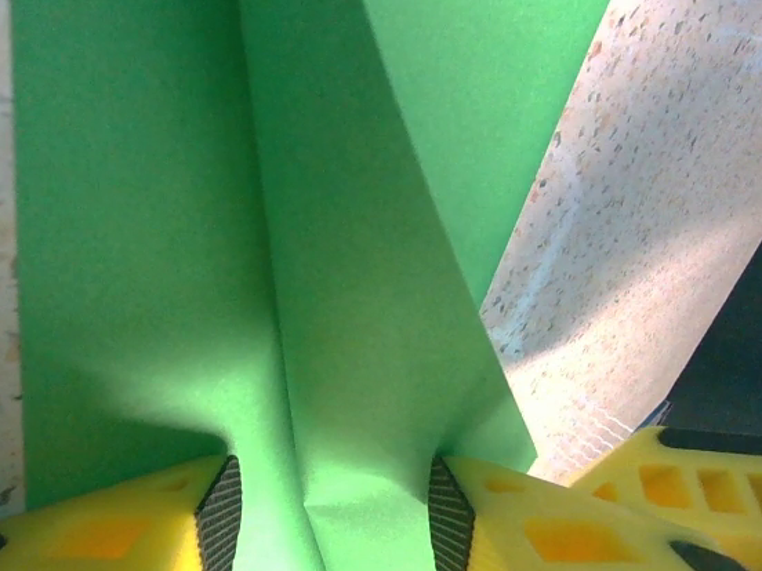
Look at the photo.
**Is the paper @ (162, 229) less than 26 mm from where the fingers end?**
No

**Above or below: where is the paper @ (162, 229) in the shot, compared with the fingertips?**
Above

